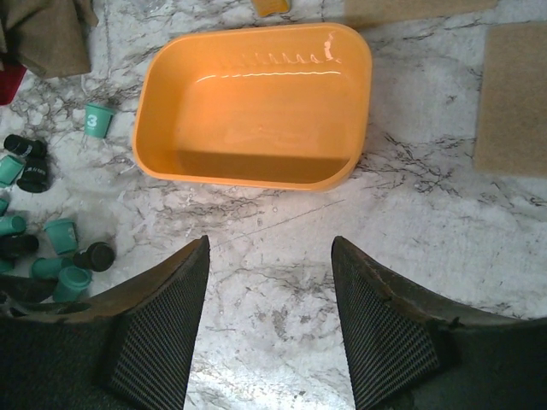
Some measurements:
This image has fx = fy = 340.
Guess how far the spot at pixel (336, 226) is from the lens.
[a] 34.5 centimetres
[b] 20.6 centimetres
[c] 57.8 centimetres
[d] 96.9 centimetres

a

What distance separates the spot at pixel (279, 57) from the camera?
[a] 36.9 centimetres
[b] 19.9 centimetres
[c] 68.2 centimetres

a

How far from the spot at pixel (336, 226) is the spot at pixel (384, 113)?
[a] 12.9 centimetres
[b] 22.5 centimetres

a

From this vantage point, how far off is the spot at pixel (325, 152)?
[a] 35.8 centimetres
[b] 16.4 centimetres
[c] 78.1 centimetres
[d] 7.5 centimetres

a

